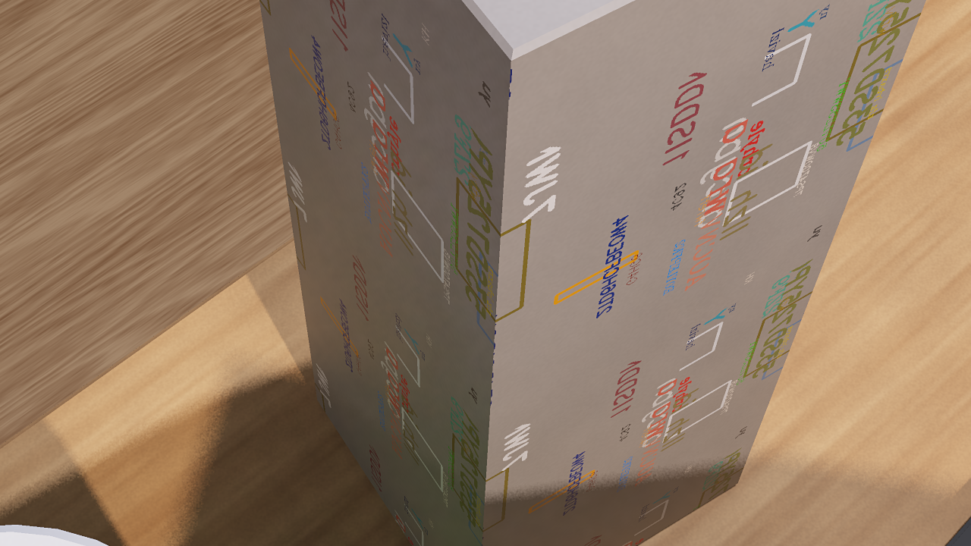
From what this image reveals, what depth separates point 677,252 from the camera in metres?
0.261

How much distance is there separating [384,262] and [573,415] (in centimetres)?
4.5

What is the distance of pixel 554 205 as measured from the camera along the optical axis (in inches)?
8.79

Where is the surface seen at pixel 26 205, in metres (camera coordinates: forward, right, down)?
(1.156, -0.332, -0.049)

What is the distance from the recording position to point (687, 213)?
251mm

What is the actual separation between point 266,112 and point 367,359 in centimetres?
89.7

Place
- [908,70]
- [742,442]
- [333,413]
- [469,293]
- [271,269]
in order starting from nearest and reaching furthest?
[469,293], [742,442], [333,413], [271,269], [908,70]

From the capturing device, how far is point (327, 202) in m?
0.298

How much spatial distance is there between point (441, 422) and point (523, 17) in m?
0.125

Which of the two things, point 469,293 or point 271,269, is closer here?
point 469,293

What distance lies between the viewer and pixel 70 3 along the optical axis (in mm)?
1256

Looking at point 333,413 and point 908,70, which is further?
point 908,70

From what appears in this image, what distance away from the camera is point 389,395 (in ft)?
1.076

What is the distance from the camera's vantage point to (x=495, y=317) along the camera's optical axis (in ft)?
0.788

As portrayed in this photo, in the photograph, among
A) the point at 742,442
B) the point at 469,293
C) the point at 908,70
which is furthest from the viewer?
the point at 908,70

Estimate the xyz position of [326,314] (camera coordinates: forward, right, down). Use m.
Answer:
(0.345, -0.034, 0.009)

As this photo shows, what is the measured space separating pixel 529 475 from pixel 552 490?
0.016m

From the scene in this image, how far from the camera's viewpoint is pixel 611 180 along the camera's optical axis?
22.7 cm

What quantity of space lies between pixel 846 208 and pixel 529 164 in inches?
9.69

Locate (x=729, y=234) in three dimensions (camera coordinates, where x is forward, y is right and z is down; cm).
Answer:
(26.8, 4.1, -0.6)

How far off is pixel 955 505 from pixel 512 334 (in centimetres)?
18.8

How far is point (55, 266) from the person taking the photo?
1130mm
